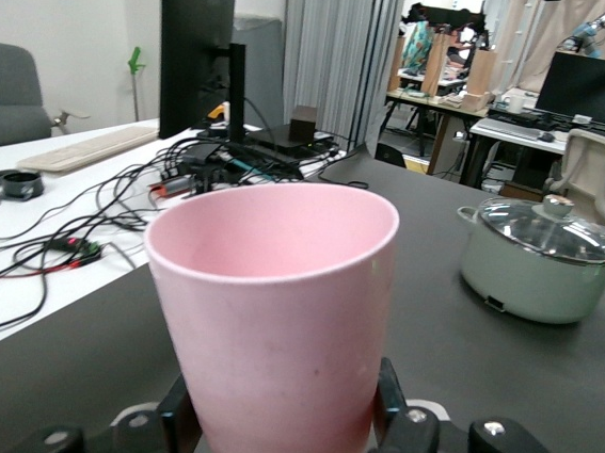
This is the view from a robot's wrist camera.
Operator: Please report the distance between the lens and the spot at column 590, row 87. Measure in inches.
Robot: It's about 85.3 in away.
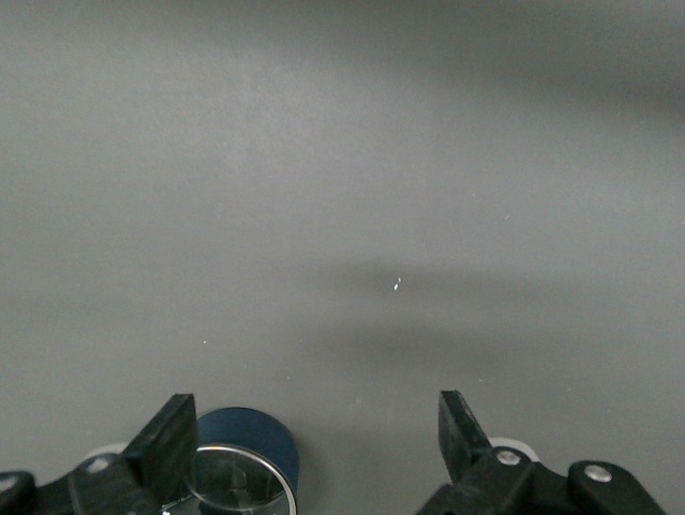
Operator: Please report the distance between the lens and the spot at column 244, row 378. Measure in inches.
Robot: It's about 20.2 in away.
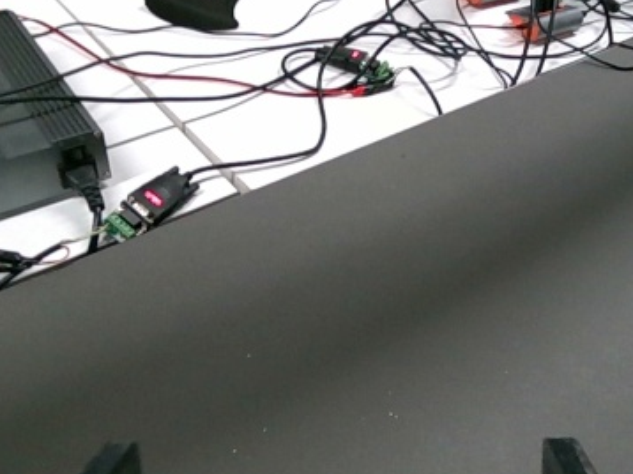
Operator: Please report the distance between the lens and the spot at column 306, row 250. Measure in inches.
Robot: It's about 22.6 in away.
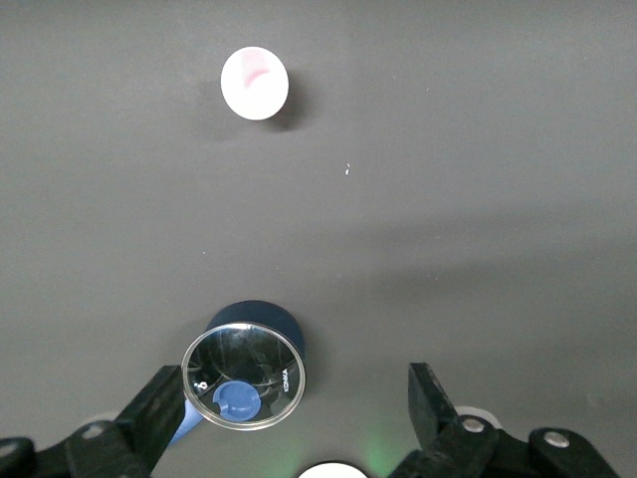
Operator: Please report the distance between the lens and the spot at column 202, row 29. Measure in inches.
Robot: It's about 19.3 in away.
